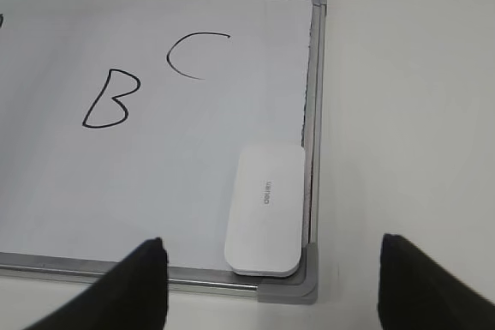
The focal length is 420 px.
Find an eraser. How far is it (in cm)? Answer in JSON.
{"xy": [266, 207], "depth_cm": 36.0}
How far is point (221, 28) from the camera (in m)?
0.545
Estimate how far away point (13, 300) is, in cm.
33.3
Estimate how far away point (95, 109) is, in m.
0.458
